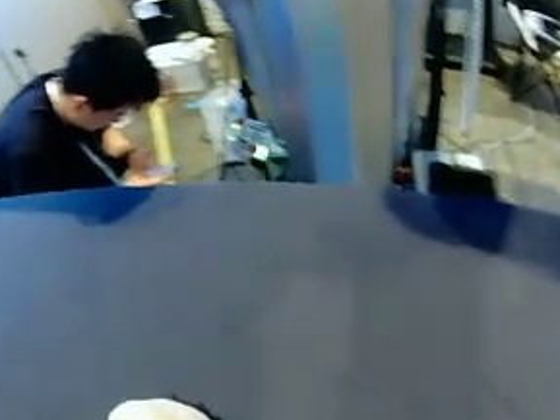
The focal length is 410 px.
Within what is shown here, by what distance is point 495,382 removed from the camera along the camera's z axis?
287 millimetres

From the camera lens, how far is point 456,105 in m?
1.871

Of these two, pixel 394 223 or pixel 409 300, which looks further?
pixel 394 223

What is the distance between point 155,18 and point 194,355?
247.1cm

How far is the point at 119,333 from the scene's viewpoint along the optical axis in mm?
368

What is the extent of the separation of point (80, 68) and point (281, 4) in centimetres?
50.8

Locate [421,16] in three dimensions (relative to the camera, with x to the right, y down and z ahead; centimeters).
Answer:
(25.0, -34.7, 62.9)

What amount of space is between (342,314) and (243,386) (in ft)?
0.351

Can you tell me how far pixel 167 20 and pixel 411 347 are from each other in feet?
8.216

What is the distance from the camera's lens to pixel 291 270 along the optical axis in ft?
1.288

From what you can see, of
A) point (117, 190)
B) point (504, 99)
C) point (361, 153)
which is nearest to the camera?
point (117, 190)

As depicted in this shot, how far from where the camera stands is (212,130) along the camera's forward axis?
175.7 cm

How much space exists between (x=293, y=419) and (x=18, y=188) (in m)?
0.919

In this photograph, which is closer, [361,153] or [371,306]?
[371,306]

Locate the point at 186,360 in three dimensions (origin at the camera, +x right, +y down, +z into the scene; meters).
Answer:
(-0.082, 0.133, 0.338)

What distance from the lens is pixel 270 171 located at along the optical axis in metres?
1.139

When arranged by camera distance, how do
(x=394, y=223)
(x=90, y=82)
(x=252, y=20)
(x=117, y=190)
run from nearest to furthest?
(x=394, y=223), (x=117, y=190), (x=252, y=20), (x=90, y=82)

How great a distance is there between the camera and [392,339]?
0.327 meters

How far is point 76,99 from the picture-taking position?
2.864 ft

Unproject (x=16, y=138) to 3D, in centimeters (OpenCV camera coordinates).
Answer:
(-62.7, -21.5, 85.5)

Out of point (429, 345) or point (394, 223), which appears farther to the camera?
point (394, 223)

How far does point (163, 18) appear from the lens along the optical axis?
2.295m

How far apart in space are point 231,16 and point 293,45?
0.458ft
